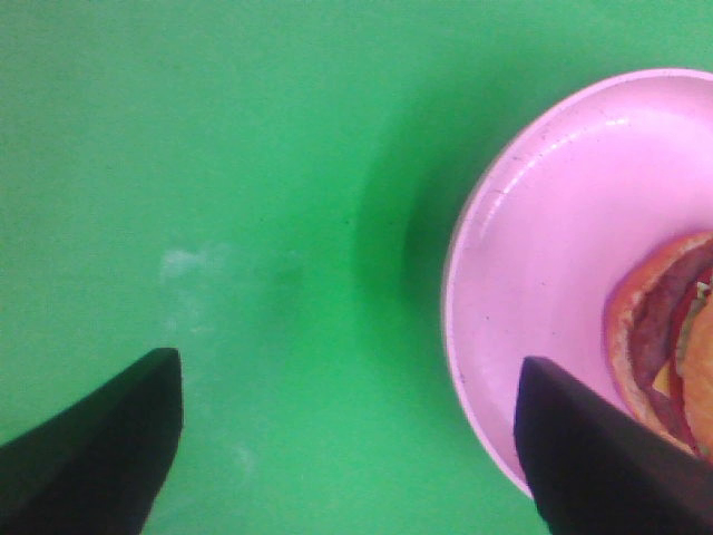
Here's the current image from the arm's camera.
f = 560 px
the spot at [382, 411] depth (from camera): 24.5 cm
depth reading for the spot at [212, 439]: 22.9 cm
d(the spot at [277, 86], the spot at [198, 360]): 11.3 cm
deeper object, the spot at [269, 153] vs the spot at [91, 417]: The spot at [269, 153]
estimated depth of the spot at [198, 360]: 22.4 cm
viewer distance to the spot at [515, 262]: 24.4 cm
